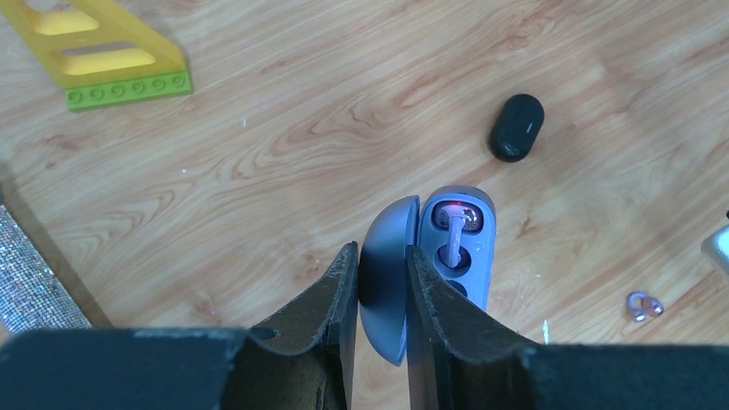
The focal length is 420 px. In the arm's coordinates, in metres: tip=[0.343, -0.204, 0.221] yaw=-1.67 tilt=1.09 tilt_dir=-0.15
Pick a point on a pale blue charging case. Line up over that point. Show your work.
Pale blue charging case: pixel (401, 229)
Spot straight below the gripper: (383, 254)
Gap right in the picture ~ 0.003 m
Gap up in the picture ~ 0.006 m
Picture right, in the arm's axes = (cos(yaw), sin(yaw)) = (cos(-1.67), sin(-1.67)) = (-0.099, -0.995)
Picture up, in the arm's axes = (-sin(yaw), cos(yaw)) = (0.995, -0.099)
Move = gap right * picture right + gap up * picture up = 0.003 * (-0.099, -0.995) + 0.006 * (0.995, -0.099) = (0.006, -0.004) m
Goal = tip + move = (0.343, -0.204) + (0.006, -0.004) = (0.349, -0.208) m
Length of the move = sqrt(0.006**2 + (-0.004)**2) = 0.007 m
Lined up before the move (within 0.02 m)? 0.007 < 0.02, so yes
